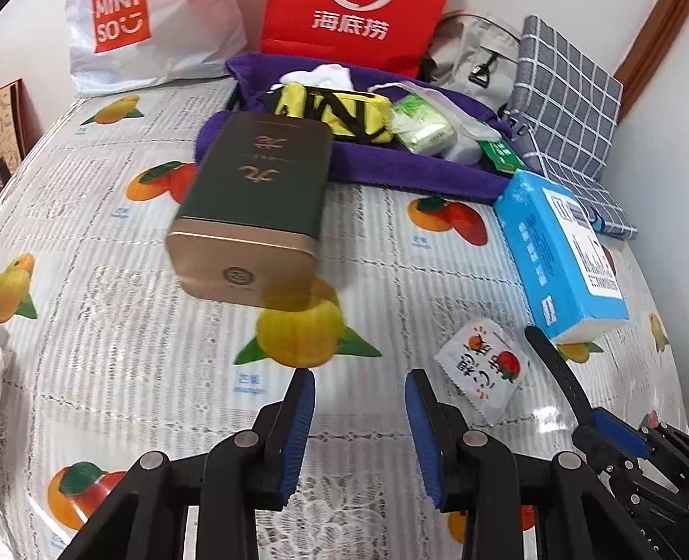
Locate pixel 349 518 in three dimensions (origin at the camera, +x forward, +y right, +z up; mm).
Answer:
(138, 1, -127)

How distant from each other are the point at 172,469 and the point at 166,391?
10.2 centimetres

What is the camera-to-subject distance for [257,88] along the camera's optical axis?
31.0 centimetres

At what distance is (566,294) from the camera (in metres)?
0.203

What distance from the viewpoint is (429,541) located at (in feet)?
0.444

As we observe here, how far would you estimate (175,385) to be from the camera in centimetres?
15.6

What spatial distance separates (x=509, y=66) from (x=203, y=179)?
0.458m

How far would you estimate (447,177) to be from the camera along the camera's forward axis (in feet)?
0.885

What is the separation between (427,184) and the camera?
0.273 m

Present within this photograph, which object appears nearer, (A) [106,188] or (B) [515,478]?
(B) [515,478]

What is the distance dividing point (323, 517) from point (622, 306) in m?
0.284

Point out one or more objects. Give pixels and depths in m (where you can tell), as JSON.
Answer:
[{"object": "fruit-printed tablecloth", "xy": [103, 226], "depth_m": 0.196}, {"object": "white plastic carrier bag", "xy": [156, 17]}]

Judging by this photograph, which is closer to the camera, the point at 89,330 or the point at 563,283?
the point at 89,330

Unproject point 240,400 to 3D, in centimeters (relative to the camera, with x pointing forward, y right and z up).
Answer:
(16.1, -5.8, -6.5)

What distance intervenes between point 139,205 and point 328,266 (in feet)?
0.529

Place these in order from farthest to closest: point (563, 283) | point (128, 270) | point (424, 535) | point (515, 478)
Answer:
point (563, 283)
point (128, 270)
point (424, 535)
point (515, 478)

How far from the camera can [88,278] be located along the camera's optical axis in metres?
0.173

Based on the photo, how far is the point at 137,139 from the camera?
25.3 centimetres
